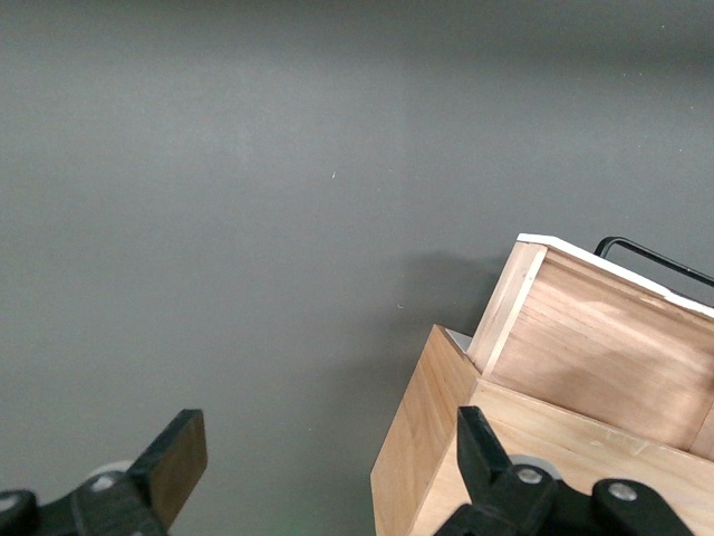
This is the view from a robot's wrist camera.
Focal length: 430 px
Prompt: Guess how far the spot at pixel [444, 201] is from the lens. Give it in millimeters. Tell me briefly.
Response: Looks like 599 millimeters.

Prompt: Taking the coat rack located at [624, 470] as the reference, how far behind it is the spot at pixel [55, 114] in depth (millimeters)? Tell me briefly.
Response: I can't spot any coat rack.

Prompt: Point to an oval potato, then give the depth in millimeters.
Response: I can't tell, because I don't see any oval potato.

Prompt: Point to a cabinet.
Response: [446, 447]

